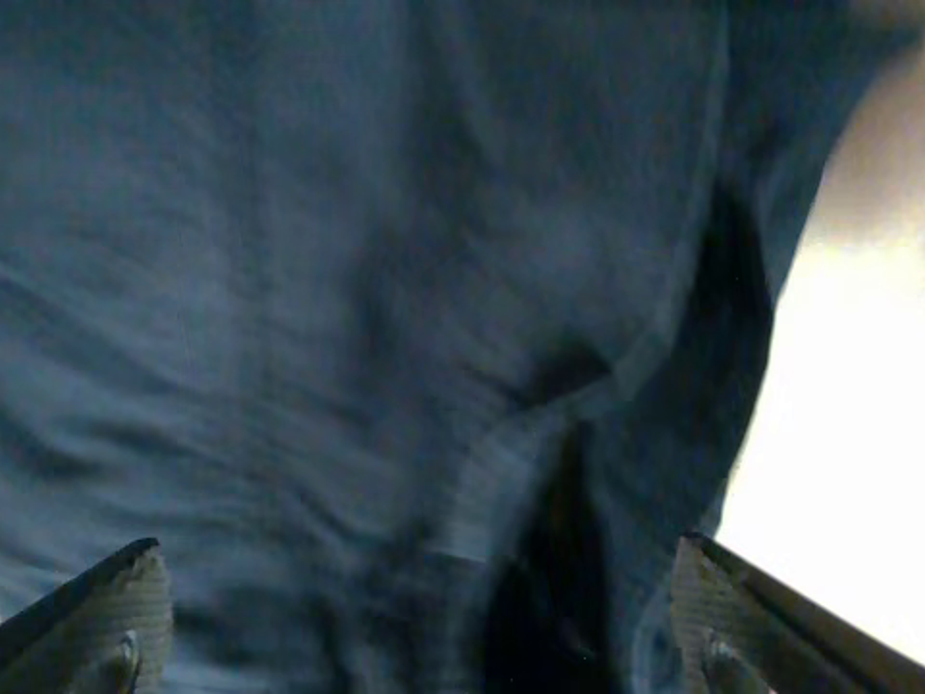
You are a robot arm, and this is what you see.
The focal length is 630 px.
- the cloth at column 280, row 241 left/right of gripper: Left
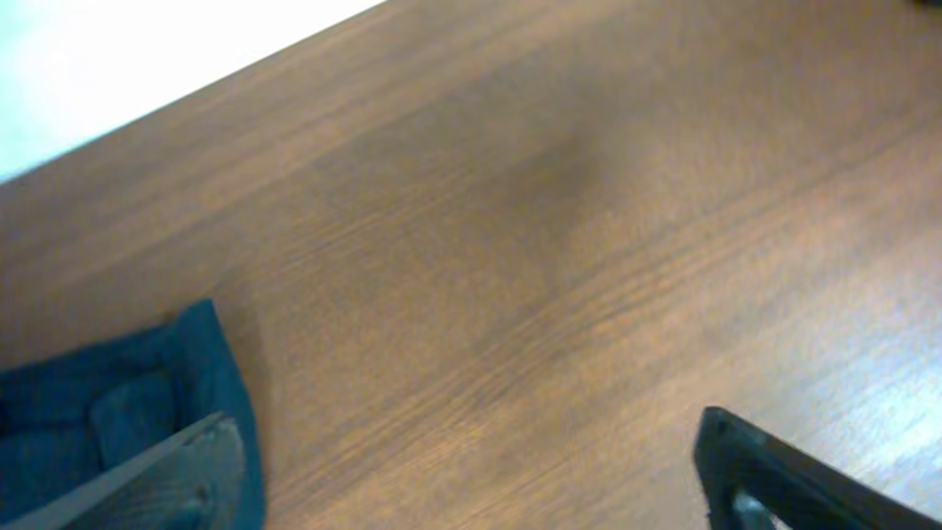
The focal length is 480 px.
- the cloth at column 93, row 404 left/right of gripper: Left
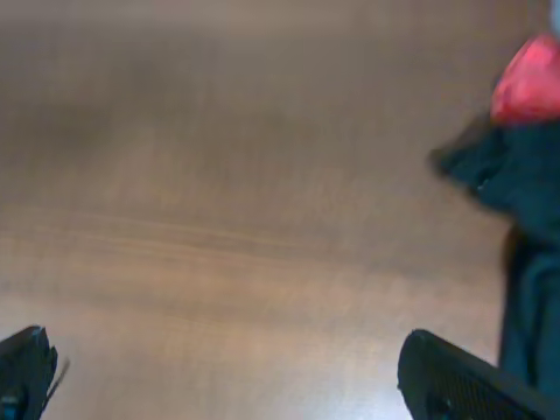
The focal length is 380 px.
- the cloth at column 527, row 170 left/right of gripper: Right
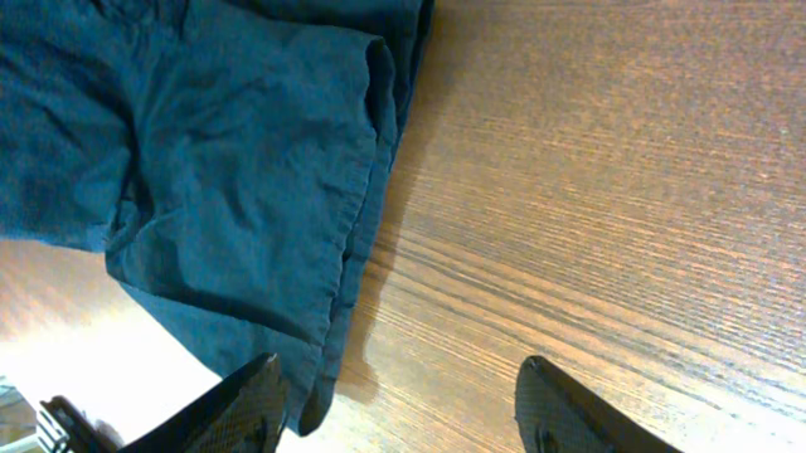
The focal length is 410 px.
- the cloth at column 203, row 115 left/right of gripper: Left
